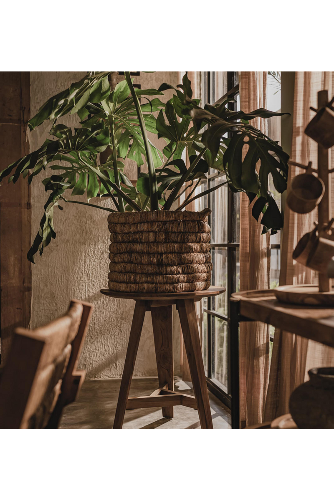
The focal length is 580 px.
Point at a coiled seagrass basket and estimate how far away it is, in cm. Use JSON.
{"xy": [160, 252], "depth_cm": 200.0}
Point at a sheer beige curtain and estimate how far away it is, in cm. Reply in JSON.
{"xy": [254, 274], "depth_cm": 216.2}
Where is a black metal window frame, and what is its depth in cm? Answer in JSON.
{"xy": [231, 264], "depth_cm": 276.4}
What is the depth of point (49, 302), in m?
3.335
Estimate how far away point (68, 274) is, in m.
3.341
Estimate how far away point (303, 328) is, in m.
1.360
